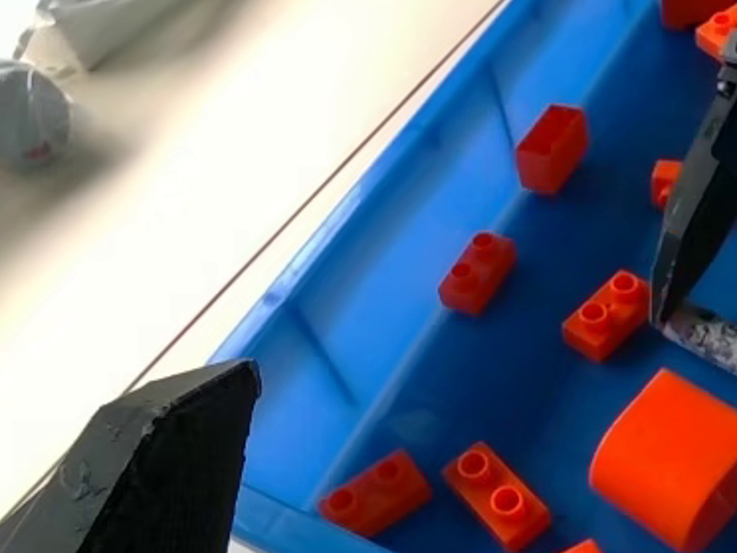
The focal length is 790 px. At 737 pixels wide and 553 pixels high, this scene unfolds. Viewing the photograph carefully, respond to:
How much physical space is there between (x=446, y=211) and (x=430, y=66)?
139 millimetres

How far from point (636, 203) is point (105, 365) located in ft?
0.68

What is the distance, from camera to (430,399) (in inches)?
9.74

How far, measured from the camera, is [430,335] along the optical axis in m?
0.27

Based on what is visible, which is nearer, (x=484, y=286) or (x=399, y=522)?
(x=399, y=522)

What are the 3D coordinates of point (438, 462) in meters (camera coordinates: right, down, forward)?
(0.021, 0.056, 0.230)

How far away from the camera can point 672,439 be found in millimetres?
181

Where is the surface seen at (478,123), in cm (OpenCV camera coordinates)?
(3.8, -5.3, 27.1)

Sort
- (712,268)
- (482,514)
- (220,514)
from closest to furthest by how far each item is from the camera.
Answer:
(220,514) → (482,514) → (712,268)

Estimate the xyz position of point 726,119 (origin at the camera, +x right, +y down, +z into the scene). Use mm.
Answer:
(100, -44, 212)

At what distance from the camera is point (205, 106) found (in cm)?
41.8

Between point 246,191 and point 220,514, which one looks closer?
point 220,514

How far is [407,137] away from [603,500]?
124mm

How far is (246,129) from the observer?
39.3 cm

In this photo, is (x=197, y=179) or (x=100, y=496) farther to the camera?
(x=197, y=179)

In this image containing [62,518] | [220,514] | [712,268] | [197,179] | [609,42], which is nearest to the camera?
[62,518]

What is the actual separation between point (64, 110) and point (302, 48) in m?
0.12

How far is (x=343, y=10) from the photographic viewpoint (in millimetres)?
448

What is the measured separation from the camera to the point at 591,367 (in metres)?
0.24

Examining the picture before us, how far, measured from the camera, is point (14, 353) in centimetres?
32.4

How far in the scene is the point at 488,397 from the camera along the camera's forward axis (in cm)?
24.1

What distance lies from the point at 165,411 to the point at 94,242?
30.4 centimetres

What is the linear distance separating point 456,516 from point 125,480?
164mm
